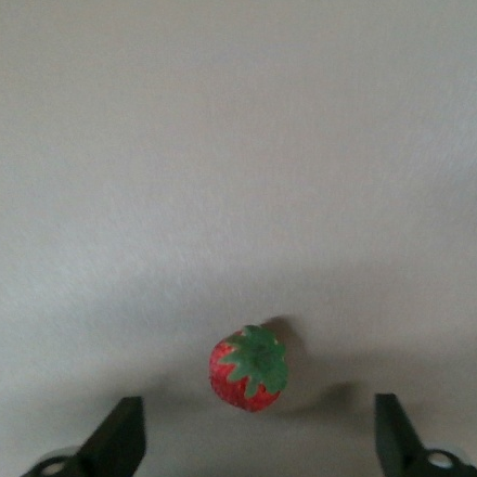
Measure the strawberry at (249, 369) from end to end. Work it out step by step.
True span ~ 3.1 cm
Edge pixels: (216, 392), (284, 346)
Span in the image = sqrt((284 - 216)**2 + (392 - 346)**2) = 82 px
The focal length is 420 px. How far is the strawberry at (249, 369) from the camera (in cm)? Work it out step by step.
Distance from the camera = focal length * true span / span in the image = 420 * 3.1 / 82 = 15.9 cm
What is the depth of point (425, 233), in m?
0.16
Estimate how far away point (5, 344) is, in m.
0.20
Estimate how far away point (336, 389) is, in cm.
17.4
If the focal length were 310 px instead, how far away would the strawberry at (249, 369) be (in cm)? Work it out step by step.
Distance from the camera = focal length * true span / span in the image = 310 * 3.1 / 82 = 11.7 cm
